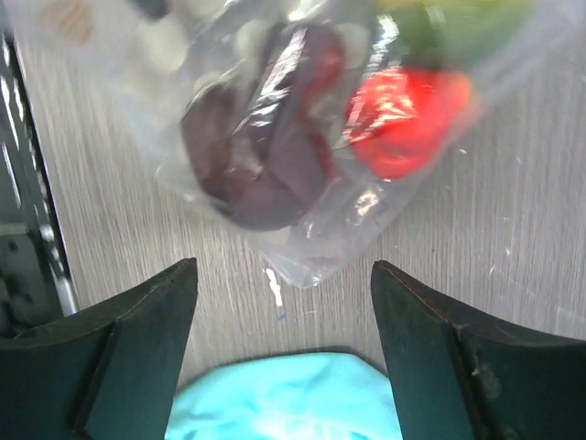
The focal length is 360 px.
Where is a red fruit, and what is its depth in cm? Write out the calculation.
Position in the image: (404, 110)
Edges: (358, 89), (444, 139)
Size in pixels = √((444 − 358)² + (139 − 89)²) = 99 px
True size ≈ 5.5 cm
Distance from the camera = focal length × true size / size in pixels = 360 × 5.5 / 99 = 20.0 cm
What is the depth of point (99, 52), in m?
0.228
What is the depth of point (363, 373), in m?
0.281
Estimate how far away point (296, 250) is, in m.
0.267
